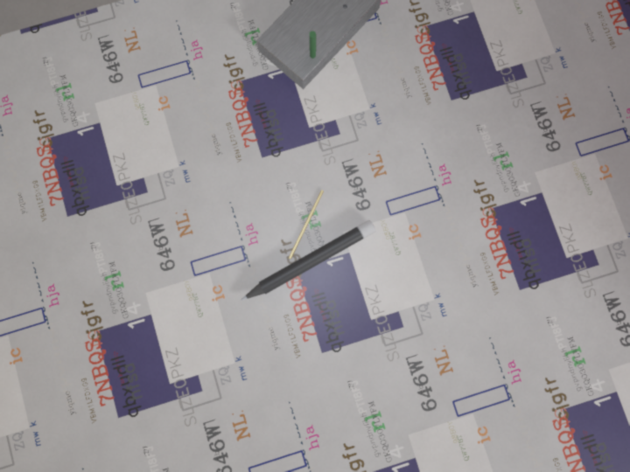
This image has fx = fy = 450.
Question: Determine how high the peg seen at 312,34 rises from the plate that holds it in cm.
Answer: 3.8

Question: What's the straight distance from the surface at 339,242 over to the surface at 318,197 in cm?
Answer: 5.2

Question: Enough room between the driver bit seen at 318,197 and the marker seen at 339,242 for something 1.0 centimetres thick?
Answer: no

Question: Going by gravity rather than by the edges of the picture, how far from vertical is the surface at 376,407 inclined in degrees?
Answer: 90

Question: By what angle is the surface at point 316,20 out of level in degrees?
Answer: 0

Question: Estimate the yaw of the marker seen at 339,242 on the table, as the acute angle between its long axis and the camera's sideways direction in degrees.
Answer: 30

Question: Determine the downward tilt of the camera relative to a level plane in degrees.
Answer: 84

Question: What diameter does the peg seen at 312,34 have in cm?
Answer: 0.6

